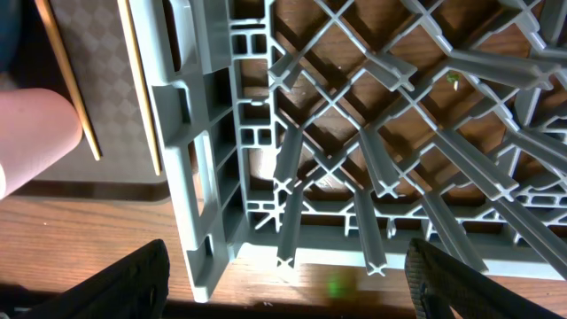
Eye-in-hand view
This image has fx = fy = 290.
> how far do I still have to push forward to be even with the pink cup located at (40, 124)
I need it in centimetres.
It's 12.6 cm.
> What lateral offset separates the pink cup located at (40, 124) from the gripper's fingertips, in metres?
0.176 m left or so.
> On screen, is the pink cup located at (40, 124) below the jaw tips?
No.
